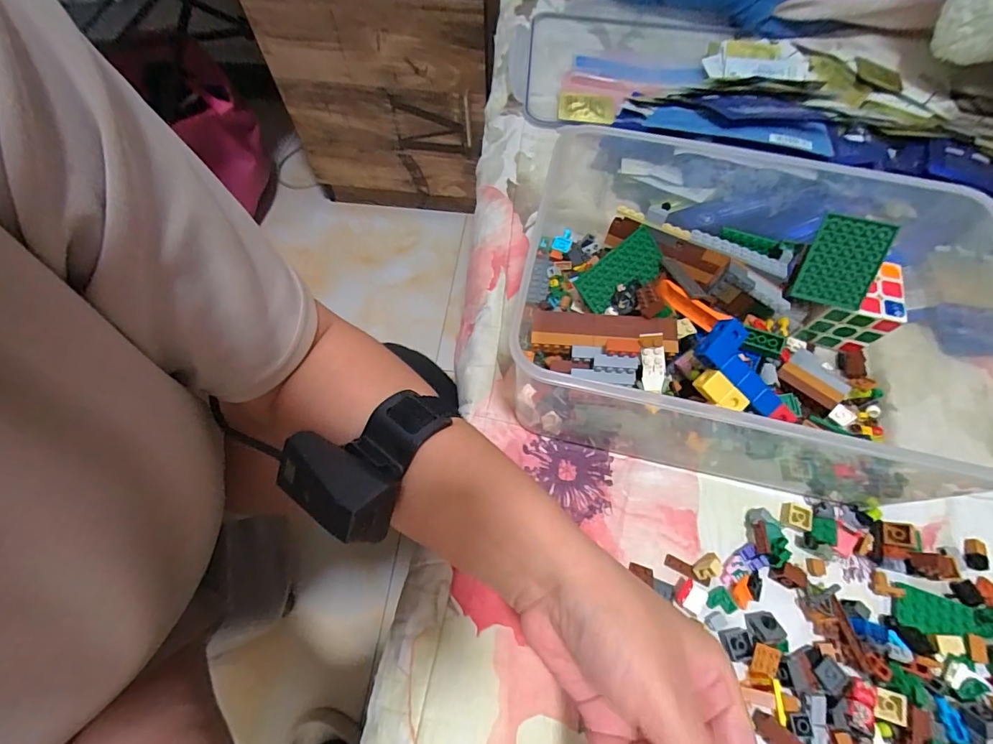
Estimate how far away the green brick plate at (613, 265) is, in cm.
38.5
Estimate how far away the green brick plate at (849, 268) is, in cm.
34.4
